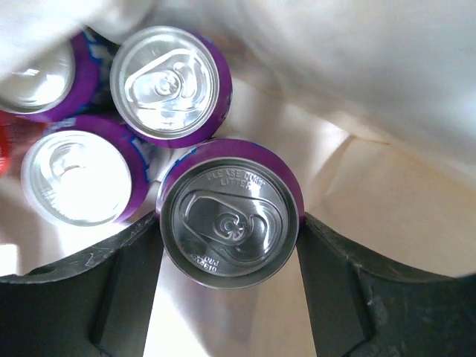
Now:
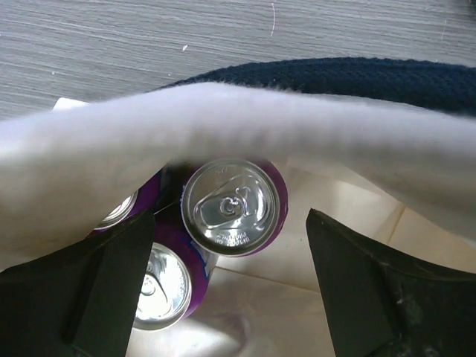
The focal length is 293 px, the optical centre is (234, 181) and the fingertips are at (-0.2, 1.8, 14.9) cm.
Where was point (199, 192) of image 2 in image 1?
[133, 64]
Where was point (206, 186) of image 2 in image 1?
[141, 59]
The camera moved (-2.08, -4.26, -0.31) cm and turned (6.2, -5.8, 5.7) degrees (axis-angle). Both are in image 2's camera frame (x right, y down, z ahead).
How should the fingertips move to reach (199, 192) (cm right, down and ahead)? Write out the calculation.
Match in image 1: (133, 64)
Lens distortion: small
Corrected for the turn = (133, 64) rotated by (-6.2, 5.8, -5.7) degrees = (159, 111)
Shift in y = 111 - 192 = -81 px
Pixels from centre = 111 - 181 = -70 px
Depth = (focal length * move down - pixels from centre * move ahead) / shift = (293 * (-4.26) - (-70) * (-0.31)) / (-81) = (-1248.18 - 21.7) / (-81) = -1269.88 / (-81) = 15.7 cm
Right of the camera = (x - centre x) * depth / focal length = (199 - 234) * 15.7 / 293 = -1.9 cm
Down from the camera = (y - centre y) * depth / focal length = (192 - 181) * 15.7 / 293 = 0.6 cm
From the fingertips = (right, down, depth) - fingertips = (-1.9, 0.6, 15.7) - (-0.2, 1.8, 14.9) = (-1.7, -1.2, 0.8) cm
Would closing now pinch that exact spot? maybe
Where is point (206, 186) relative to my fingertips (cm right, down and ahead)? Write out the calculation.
Match in image 1: (141, 59)
Lens distortion: small
Corrected for the turn = (141, 59) rotated by (-6.2, 5.8, -5.7) degrees = (166, 105)
Shift in y = 105 - 186 = -81 px
Pixels from centre = 105 - 181 = -76 px
Depth = (focal length * move down - pixels from centre * move ahead) / shift = (293 * (-4.26) - (-76) * (-0.31)) / (-81) = (-1248.18 - 23.56) / (-81) = -1271.74 / (-81) = 15.7 cm
Right of the camera = (x - centre x) * depth / focal length = (206 - 234) * 15.7 / 293 = -1.5 cm
Down from the camera = (y - centre y) * depth / focal length = (186 - 181) * 15.7 / 293 = 0.3 cm
From the fingertips = (right, down, depth) - fingertips = (-1.5, 0.3, 15.7) - (-0.2, 1.8, 14.9) = (-1.3, -1.5, 0.8) cm
Would closing now pinch that exact spot? no
